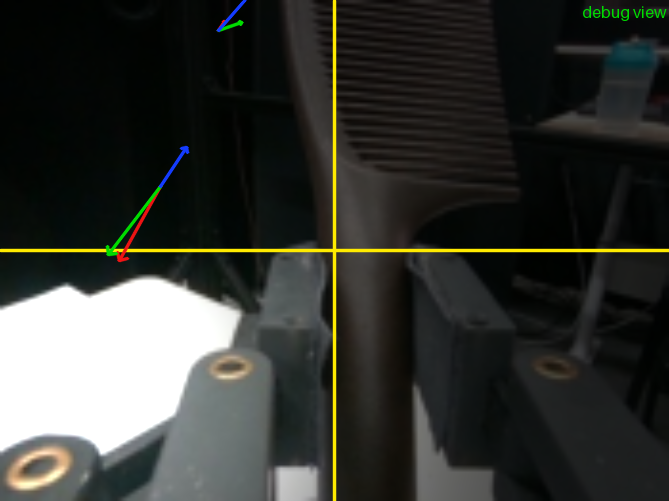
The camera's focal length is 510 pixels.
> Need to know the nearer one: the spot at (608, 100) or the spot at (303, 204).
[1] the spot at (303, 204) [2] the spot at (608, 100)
[2] the spot at (608, 100)
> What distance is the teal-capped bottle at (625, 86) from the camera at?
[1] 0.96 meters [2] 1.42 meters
[1] 0.96 meters
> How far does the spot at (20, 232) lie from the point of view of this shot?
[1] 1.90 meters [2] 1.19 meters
[2] 1.19 meters
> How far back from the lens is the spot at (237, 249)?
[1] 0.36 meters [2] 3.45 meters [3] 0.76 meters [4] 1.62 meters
[4] 1.62 meters
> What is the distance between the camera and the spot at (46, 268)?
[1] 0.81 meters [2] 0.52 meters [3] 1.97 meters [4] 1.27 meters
[4] 1.27 meters
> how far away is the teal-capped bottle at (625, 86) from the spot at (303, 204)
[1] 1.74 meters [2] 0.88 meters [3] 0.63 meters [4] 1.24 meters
[2] 0.88 meters
